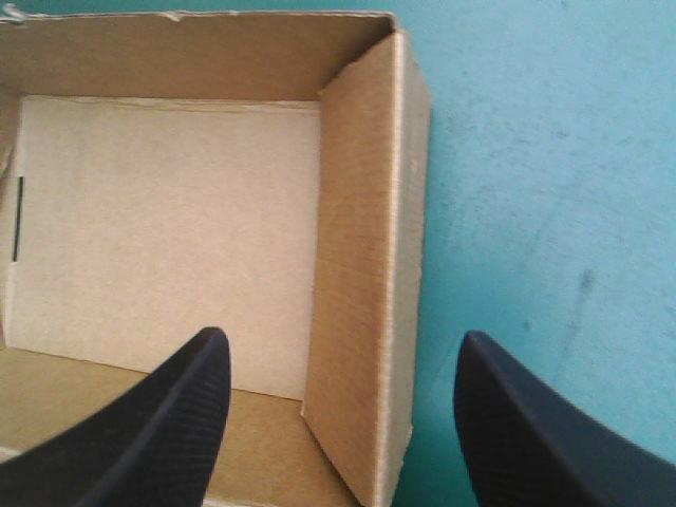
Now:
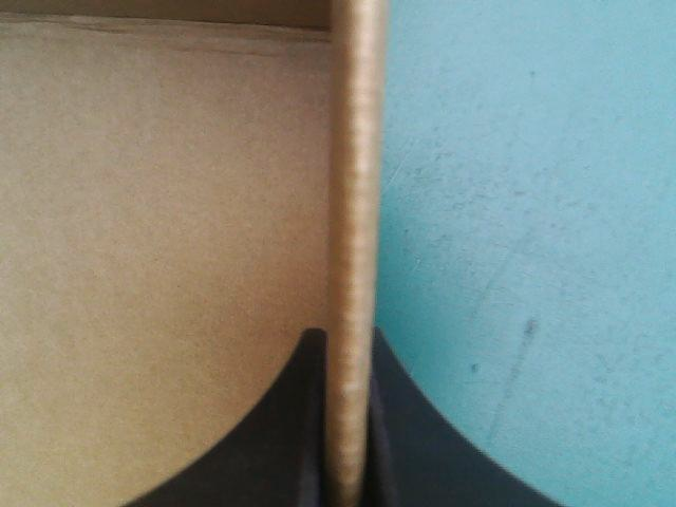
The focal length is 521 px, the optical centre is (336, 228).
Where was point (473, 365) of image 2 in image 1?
[526, 324]
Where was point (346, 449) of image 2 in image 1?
moved
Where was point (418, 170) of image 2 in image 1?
[450, 121]
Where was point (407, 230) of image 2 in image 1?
[441, 186]
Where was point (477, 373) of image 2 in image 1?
[531, 331]
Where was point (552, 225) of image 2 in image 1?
[603, 165]
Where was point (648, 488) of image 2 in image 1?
out of view
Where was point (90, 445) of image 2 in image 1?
hidden
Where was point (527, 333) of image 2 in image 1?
[584, 286]
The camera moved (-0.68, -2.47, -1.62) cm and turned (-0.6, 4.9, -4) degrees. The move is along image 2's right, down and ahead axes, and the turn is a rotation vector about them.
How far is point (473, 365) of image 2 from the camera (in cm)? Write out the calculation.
In image 1: (526, 324)
Lens distortion: small
With the camera's turn undone = (526, 324) rotated by (0.6, -4.9, 4) degrees = (470, 327)
Disparity in y = 327 - 365 = -38 px
Pixels from centre = 327 - 228 = 99 px
Depth = (focal length * move down - pixels from centre * move ahead) / disparity = (521 * (-2.47) - 99 * (-1.62)) / (-38) = (-1286.87 - (-160.38)) / (-38) = -1126.49 / (-38) = 29.6 cm
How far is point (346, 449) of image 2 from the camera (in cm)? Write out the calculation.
In image 1: it moved, so can't triangulate
Estimated depth: about 8.8 cm
